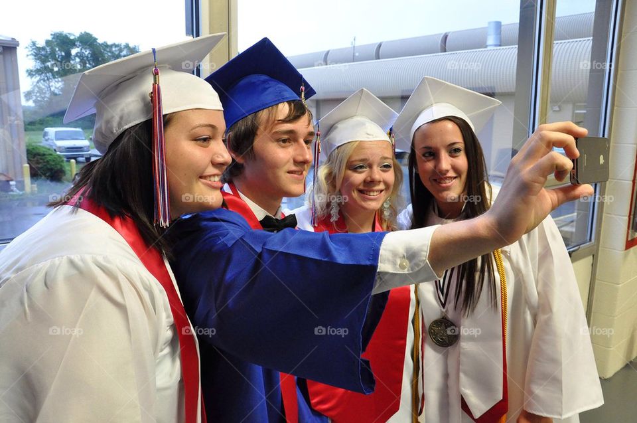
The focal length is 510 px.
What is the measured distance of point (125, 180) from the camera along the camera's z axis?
0.95 metres

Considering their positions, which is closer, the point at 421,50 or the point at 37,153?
the point at 37,153

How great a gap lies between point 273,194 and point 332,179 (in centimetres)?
47

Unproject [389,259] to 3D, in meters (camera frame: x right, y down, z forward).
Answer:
(0.13, 0.09, 0.90)

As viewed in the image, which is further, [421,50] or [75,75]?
[421,50]

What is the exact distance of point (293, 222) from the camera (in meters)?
1.40

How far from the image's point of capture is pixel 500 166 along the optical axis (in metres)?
2.94

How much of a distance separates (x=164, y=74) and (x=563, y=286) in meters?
1.27

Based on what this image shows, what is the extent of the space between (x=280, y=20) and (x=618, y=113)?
8.05ft

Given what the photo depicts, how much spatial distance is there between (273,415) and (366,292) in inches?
19.0

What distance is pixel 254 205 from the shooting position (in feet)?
4.36

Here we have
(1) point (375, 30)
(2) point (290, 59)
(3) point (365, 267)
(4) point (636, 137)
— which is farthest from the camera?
(4) point (636, 137)

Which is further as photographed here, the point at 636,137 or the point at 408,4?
the point at 636,137

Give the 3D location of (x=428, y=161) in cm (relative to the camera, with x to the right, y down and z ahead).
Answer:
(36, -16, 165)

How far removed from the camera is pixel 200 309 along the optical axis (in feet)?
3.16

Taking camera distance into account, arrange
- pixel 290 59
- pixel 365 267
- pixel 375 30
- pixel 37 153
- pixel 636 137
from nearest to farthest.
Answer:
1. pixel 365 267
2. pixel 37 153
3. pixel 290 59
4. pixel 375 30
5. pixel 636 137

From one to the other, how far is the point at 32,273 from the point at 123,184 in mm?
234

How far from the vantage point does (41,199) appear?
4.90 feet

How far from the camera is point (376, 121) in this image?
6.03 ft

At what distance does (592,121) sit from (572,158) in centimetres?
293

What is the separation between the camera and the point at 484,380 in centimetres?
152

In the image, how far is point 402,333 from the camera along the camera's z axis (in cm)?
153

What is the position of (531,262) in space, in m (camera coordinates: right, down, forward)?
(0.66, 0.16, 1.57)
